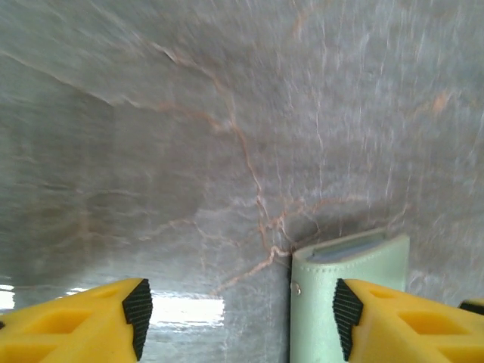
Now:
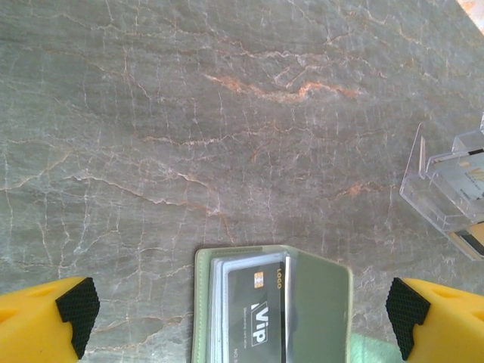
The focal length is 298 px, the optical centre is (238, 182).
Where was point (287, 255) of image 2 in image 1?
moved
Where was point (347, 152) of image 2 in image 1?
[440, 38]
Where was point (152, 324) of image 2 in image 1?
hidden
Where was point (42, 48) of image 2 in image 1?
out of view
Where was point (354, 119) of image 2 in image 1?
out of view
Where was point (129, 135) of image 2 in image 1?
out of view
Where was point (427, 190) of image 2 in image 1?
out of view
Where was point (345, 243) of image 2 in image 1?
[417, 182]
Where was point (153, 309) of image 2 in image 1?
hidden
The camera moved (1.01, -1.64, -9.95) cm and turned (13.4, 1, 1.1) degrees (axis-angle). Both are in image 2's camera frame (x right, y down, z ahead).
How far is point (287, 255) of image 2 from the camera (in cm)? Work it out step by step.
Match in image 1: it moved, so can't triangulate
Estimated depth ~ 23.8 cm
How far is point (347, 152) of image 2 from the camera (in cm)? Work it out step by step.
Match in image 1: (440, 38)
Lens distortion: small
Without the rotation = (440, 38) rotated by (-13.4, -1, -1.1) degrees = (415, 114)
Shift in x = 415 - 347 = 68 px
Pixels from centre = 415 - 238 = 177 px
Depth = (focal length * move right - pixels from centre * move ahead) / shift = (298 * 1.01 - 177 * (-9.95)) / 68 = (300.98 - (-1761.15)) / 68 = 2062.13 / 68 = 30.3 cm
